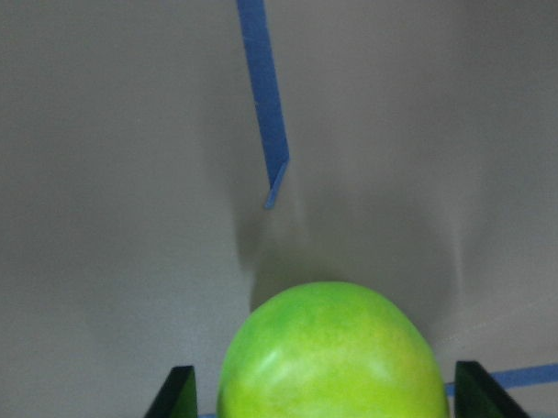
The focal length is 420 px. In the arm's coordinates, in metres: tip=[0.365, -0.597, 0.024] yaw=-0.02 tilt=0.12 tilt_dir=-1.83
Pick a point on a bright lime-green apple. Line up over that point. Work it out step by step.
Bright lime-green apple: at (327, 362)
Where the gripper would land: (323, 376)
Offset right in the image ≈ 0.000 m
Offset up in the image ≈ 0.016 m
Image right, in the arm's axes = (cos(yaw), sin(yaw)) = (cos(-0.02), sin(-0.02)) = (1.000, -0.020)
Image up, in the arm's axes = (-sin(yaw), cos(yaw)) = (0.020, 1.000)
Move = offset right × image right + offset up × image up = 0.000 × (1.000, -0.020) + 0.016 × (0.020, 1.000) = (0.000, 0.016) m
Goal = tip + move = (0.365, -0.597) + (0.000, 0.016) = (0.365, -0.581) m
Length of the move = √(0.000² + 0.016²) = 0.016 m
Lined up to begin with (within 0.02 m)? 0.016 < 0.02, so yes
